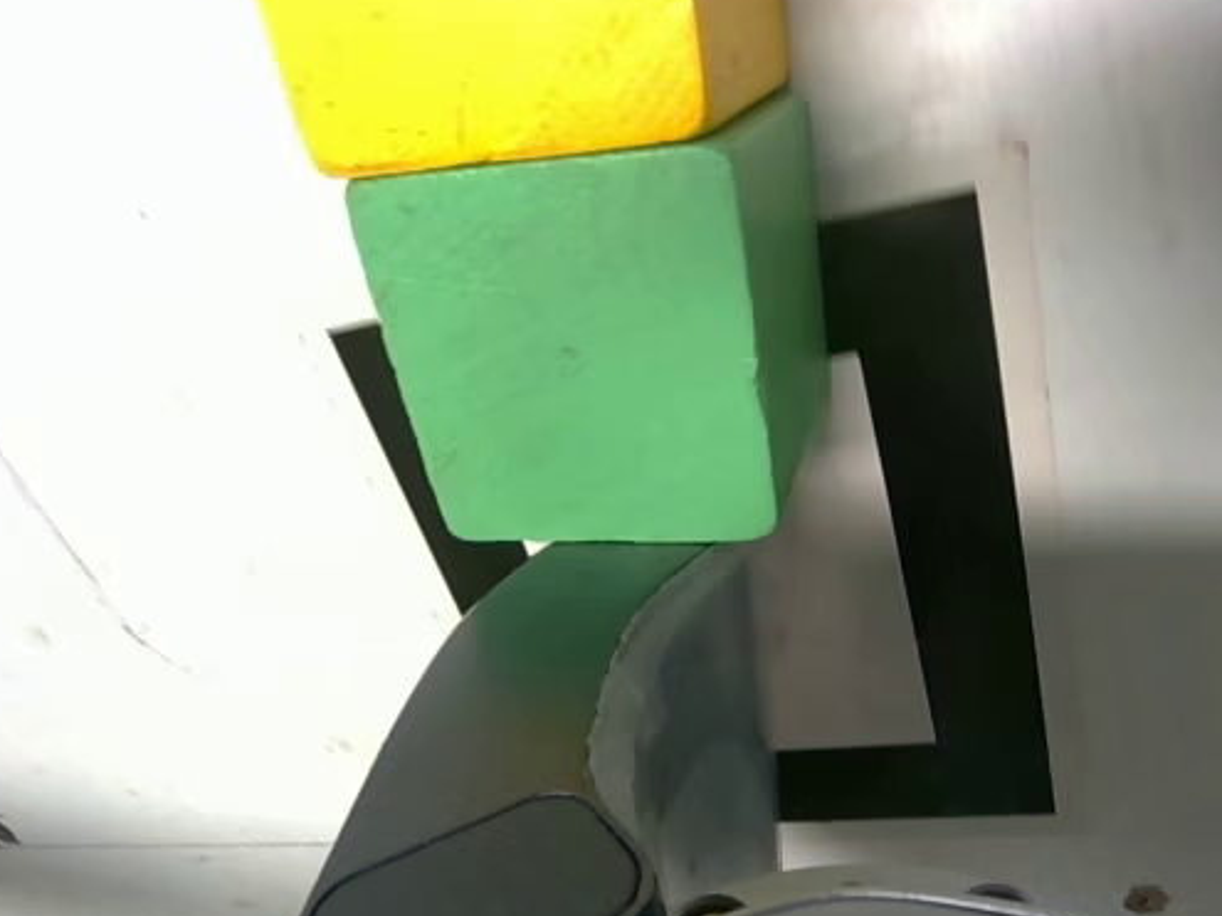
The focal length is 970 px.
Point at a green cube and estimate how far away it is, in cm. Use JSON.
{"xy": [601, 322], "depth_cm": 9.4}
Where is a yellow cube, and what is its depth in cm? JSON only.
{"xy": [411, 75], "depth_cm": 8.7}
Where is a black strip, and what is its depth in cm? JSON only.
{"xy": [470, 564], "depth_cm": 16.7}
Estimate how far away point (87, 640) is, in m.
0.200
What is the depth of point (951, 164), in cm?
11.7
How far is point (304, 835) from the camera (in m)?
0.220
